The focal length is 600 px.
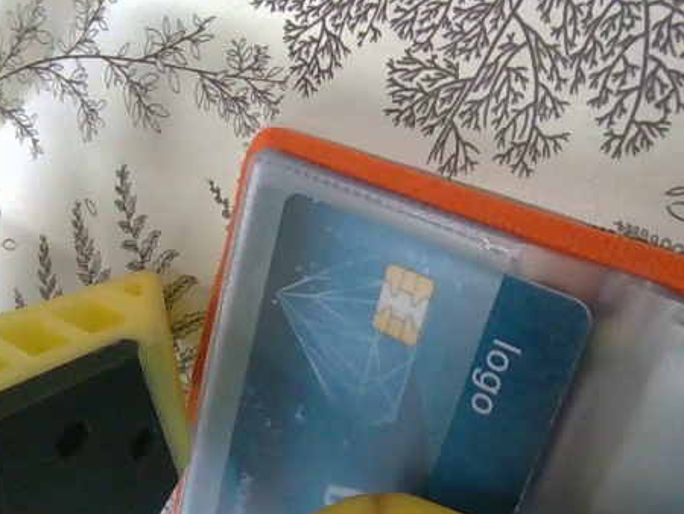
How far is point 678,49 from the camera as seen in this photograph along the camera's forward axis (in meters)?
0.08

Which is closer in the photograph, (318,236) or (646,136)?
(646,136)

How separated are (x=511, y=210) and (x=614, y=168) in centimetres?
1.6

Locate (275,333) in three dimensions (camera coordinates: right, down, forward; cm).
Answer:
(-1.3, 1.5, 11.4)

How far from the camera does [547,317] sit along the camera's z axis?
0.09m

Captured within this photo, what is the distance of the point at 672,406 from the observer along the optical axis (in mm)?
77

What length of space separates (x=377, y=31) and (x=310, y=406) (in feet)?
0.22

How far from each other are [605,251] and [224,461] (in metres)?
0.09

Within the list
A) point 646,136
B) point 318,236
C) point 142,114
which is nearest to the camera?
point 646,136

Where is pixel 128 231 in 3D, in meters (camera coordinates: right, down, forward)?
(-0.050, -0.006, 0.143)

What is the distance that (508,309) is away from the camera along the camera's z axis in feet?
0.29

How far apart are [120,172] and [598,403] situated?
0.12m

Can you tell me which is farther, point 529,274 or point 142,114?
point 142,114

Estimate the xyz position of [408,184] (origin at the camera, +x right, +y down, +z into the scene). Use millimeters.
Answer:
(11, -12, 97)

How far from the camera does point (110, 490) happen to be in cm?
10.0

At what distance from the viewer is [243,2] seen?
11.9 cm

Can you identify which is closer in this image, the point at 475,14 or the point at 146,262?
the point at 475,14

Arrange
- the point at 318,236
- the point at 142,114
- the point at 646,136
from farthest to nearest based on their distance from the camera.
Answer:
the point at 142,114
the point at 318,236
the point at 646,136

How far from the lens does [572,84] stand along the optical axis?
8.7cm

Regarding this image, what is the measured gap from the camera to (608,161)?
0.279 ft

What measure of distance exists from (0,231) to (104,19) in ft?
0.23

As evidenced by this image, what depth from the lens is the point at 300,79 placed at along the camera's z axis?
11.3 cm
